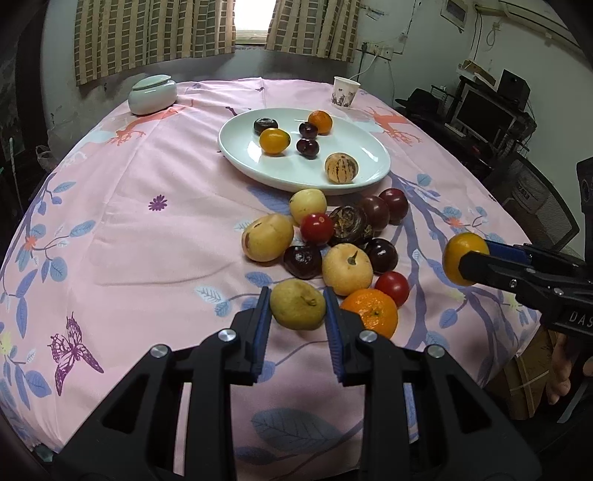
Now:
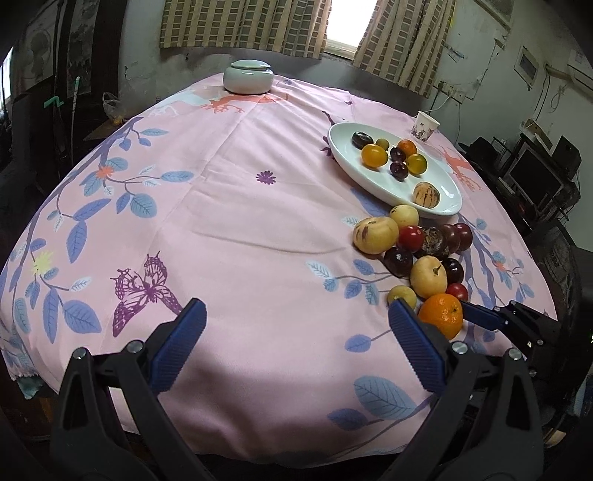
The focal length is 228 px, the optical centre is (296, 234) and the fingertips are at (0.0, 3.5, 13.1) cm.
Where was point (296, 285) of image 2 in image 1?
[185, 318]
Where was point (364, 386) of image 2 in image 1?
[264, 422]
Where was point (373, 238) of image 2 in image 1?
[256, 245]
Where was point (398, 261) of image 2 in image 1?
[298, 262]
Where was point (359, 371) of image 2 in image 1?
[259, 404]
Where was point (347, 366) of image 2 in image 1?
[243, 400]
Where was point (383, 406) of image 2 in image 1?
[291, 441]
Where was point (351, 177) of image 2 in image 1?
[246, 174]
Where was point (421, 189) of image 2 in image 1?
[331, 163]
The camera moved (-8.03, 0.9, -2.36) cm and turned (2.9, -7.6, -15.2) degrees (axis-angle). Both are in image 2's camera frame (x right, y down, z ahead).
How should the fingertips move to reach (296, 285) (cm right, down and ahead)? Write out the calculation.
In image 1: (185, 318)
Lens distortion: too large to triangulate
Depth ≈ 18.4 cm
Right of the camera = (x − centre x) × depth / focal length = (296 − 296) × 18.4 / 228 = 0.0 cm
Down from the camera = (y − centre y) × depth / focal length = (285 − 234) × 18.4 / 228 = 4.1 cm
From the fingertips = (right, down, depth) − fingertips = (0.0, 4.1, 18.4) − (0.0, 3.5, 13.1) = (0.0, 0.6, 5.3) cm
Would the fingertips close on that exact spot? no
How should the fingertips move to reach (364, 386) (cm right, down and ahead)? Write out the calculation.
In image 1: (264, 422)
Lens distortion: too large to triangulate
Depth ≈ 12.4 cm
Right of the camera ≈ 4.6 cm
Down from the camera ≈ 10.3 cm
From the fingertips = (right, down, depth) − fingertips = (4.6, 10.3, 12.4) − (0.0, 3.5, 13.1) = (4.6, 6.8, -0.7) cm
Would the fingertips close on that exact spot? no
